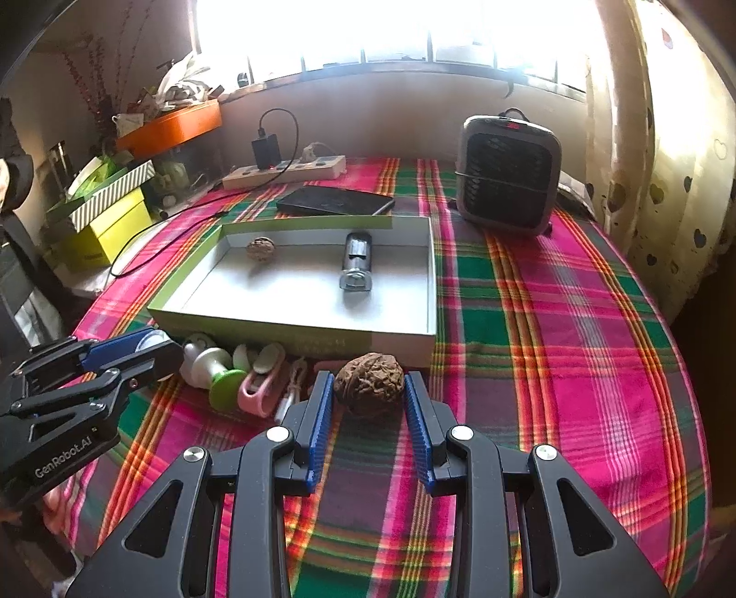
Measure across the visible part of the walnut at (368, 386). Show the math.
True size: about 2.9 cm
Opposite edges: (337, 400), (402, 372)
Size in the image = sqrt((402 - 337)^2 + (400 - 372)^2) = 71 px
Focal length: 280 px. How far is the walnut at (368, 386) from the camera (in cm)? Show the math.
Distance from the camera = focal length * true size / size in the image = 280 * 2.9 / 71 = 11.4 cm
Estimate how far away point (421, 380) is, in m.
0.109
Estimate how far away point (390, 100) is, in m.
0.468
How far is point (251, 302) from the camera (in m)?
0.245
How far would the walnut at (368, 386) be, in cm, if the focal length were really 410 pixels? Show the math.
Distance from the camera = focal length * true size / size in the image = 410 * 2.9 / 71 = 16.7 cm
